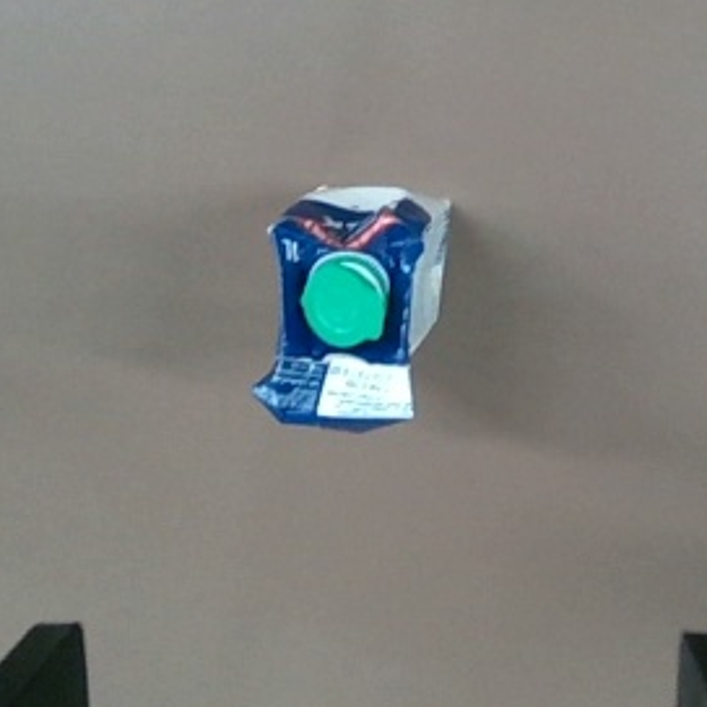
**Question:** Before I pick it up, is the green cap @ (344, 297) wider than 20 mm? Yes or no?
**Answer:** yes

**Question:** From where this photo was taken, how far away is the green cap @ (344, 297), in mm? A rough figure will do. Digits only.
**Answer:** 370

